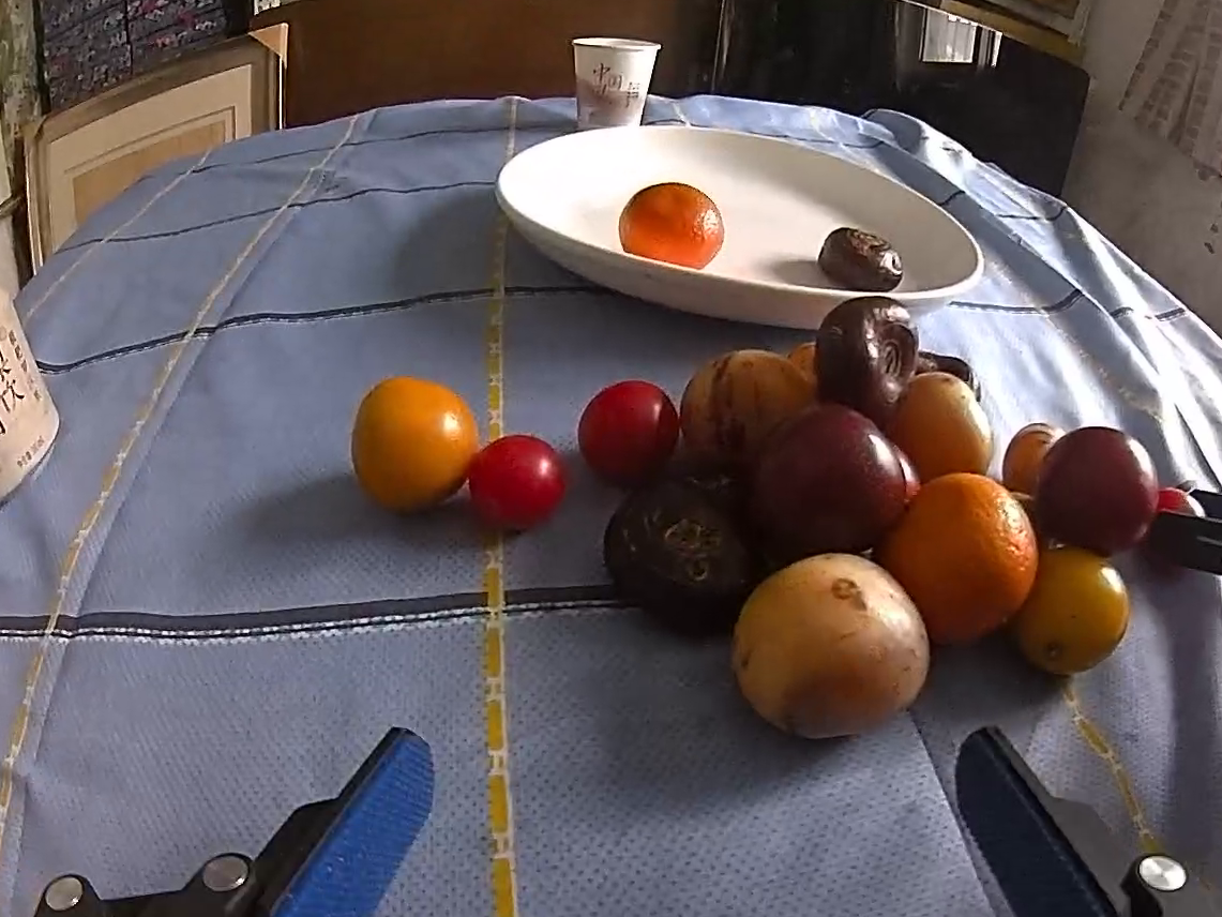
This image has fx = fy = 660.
Side to side, the width of the tan round fruit near (x=830, y=644) is about 4 cm.
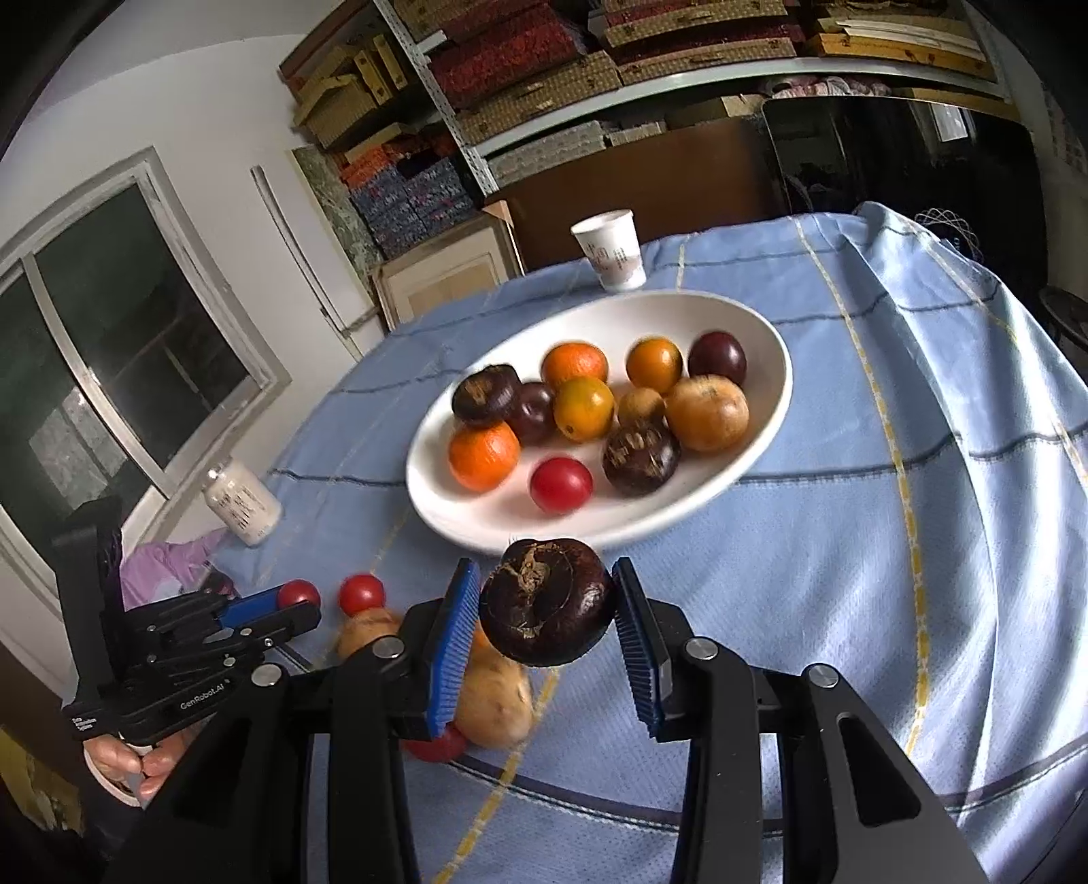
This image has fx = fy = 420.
Side to side, the width of the small red tomato near (x=561, y=483) is about 3 cm.
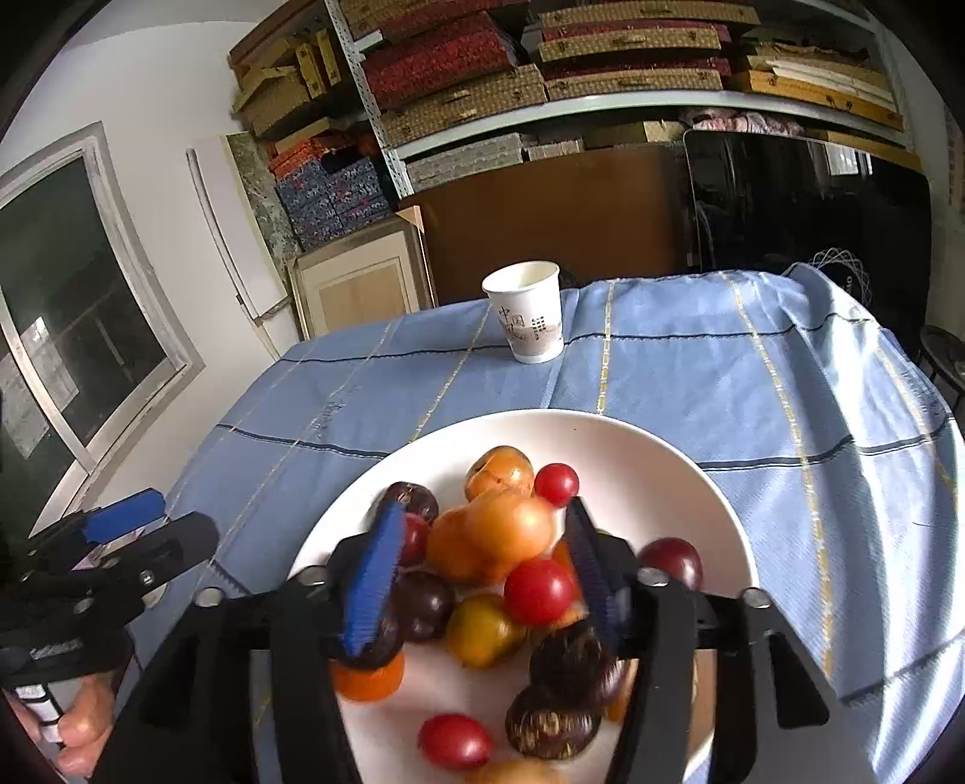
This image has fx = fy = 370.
Side to side, the width of the paper cup is about 6 cm.
